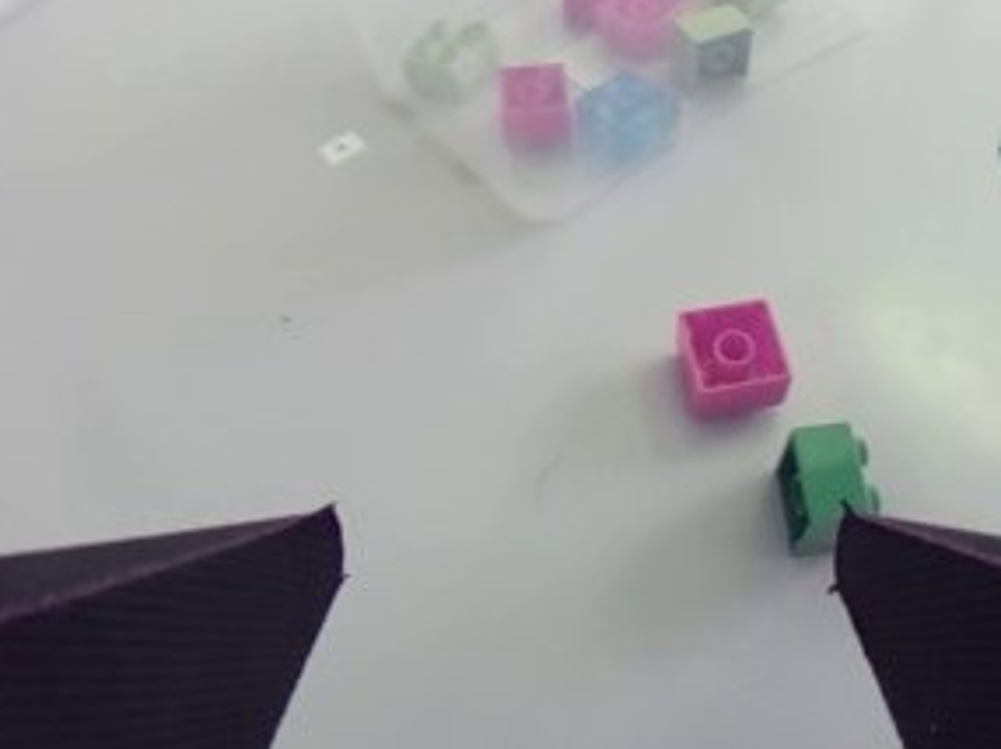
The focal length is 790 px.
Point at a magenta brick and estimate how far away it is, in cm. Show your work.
Pixel: (726, 334)
Opposite edges: (725, 305), (741, 412)
Size in pixels = √((741 - 725)² + (412 - 305)²) = 108 px
Physical size ≈ 3.7 cm
Depth = focal length × physical size / size in pixels = 790 × 3.7 / 108 = 27.1 cm
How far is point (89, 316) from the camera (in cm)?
30.6
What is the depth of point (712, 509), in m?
0.25
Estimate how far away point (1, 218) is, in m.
0.35
